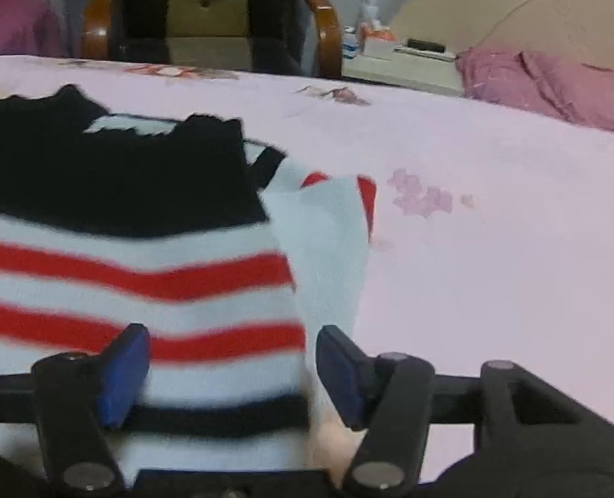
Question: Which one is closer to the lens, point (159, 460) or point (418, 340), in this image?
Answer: Point (159, 460), it seems.

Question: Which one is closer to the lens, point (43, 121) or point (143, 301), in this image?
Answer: Point (143, 301), it seems.

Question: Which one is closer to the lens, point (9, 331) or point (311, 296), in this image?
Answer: Point (9, 331), it seems.

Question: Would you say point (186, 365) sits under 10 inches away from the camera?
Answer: yes

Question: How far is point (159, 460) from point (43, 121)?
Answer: Around 9.2 inches.

